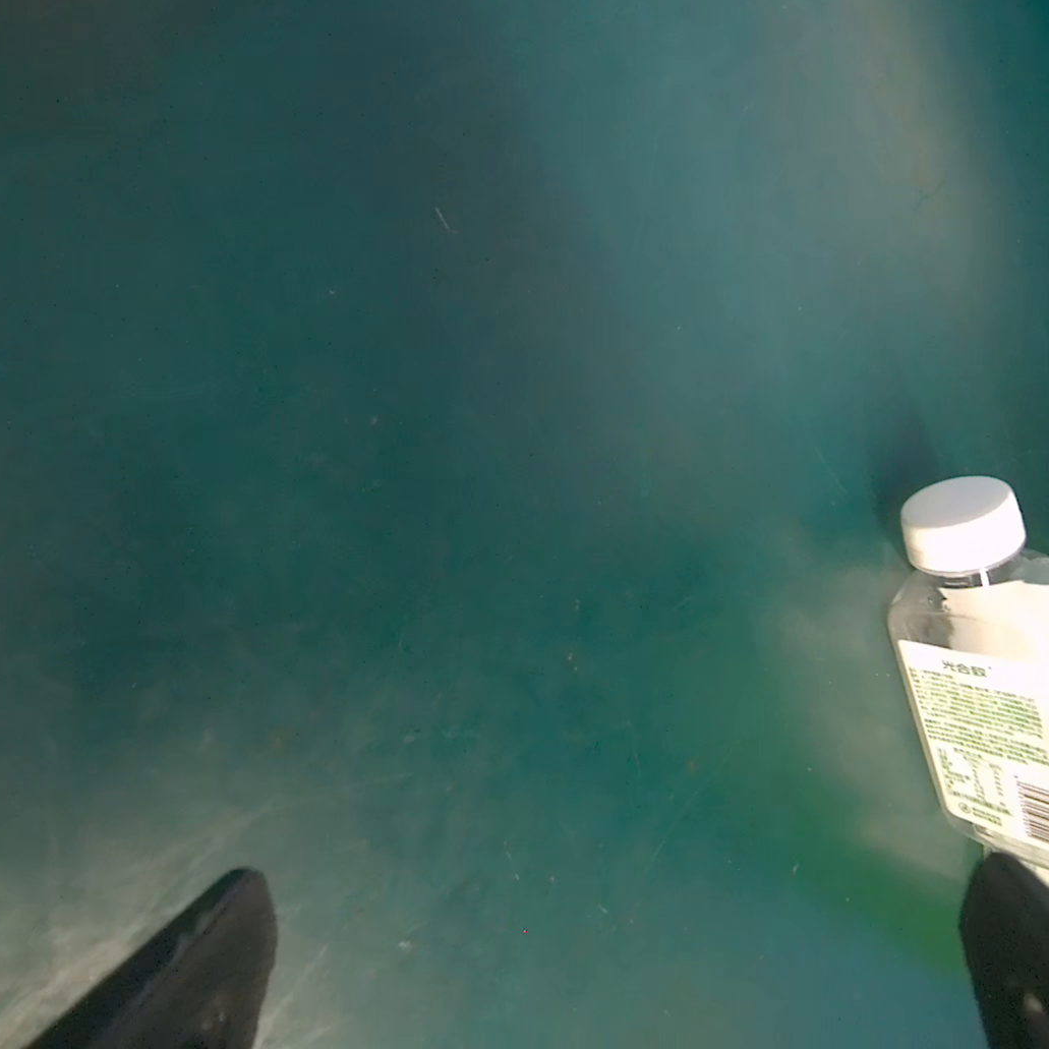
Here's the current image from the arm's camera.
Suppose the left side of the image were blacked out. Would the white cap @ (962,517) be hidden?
no
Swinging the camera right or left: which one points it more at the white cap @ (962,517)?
right
